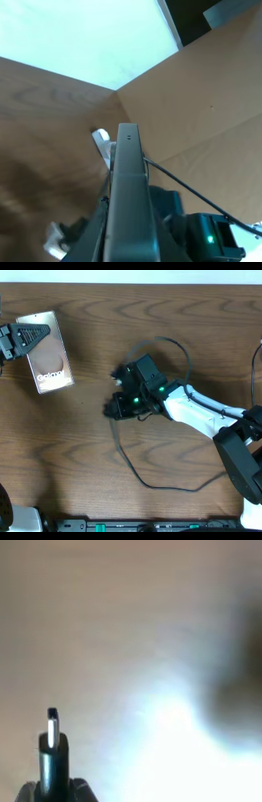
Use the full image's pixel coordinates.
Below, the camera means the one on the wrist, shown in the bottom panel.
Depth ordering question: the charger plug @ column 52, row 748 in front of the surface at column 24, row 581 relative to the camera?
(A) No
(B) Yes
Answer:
(B)
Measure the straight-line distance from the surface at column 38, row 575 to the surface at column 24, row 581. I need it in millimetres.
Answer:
10 mm
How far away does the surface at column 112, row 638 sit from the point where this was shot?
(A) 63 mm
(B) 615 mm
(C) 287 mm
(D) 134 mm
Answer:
(D)
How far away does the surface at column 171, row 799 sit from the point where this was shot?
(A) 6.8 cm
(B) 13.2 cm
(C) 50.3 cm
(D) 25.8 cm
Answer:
(B)
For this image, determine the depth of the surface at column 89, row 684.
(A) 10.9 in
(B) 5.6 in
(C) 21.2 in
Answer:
(B)
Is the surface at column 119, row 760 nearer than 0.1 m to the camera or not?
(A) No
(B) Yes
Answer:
(A)
